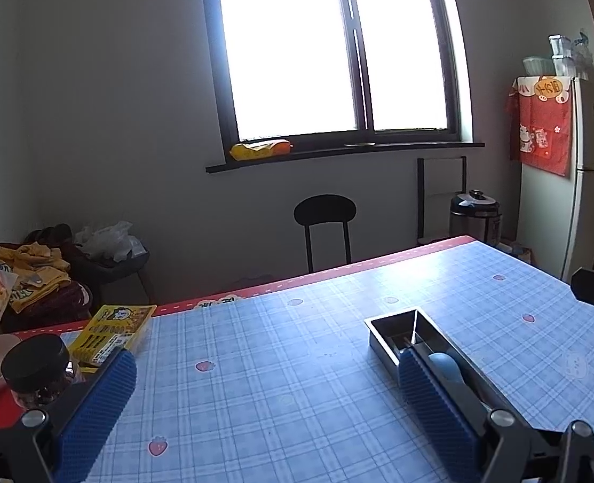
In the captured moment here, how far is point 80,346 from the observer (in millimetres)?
430

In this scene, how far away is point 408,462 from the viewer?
27.5cm

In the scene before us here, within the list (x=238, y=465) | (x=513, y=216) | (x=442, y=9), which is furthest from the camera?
(x=513, y=216)

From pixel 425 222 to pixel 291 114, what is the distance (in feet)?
2.96

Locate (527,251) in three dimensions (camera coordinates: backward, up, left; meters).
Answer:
(-1.705, -0.043, -1.458)

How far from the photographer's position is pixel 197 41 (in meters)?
1.12

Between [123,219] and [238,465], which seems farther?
[123,219]

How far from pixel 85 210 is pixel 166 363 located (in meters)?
0.98

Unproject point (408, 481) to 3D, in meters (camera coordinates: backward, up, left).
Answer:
(-0.253, -0.237, -0.119)

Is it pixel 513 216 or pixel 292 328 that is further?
pixel 513 216

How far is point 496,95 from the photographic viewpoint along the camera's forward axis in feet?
5.33

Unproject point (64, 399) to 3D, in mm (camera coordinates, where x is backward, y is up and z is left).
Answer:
(-67, -44, 64)

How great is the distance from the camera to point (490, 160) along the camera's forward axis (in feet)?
5.72

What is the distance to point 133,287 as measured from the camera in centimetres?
119.6

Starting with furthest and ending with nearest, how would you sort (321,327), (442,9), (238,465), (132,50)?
(442,9), (132,50), (321,327), (238,465)

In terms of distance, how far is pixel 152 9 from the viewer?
1.01 metres

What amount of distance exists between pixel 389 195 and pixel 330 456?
1.43 meters

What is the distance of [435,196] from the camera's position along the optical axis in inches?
66.03

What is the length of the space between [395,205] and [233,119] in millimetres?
885

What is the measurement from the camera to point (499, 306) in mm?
521

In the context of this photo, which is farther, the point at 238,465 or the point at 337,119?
the point at 337,119

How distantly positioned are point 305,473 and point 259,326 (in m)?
0.30

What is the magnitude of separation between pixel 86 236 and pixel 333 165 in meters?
1.05
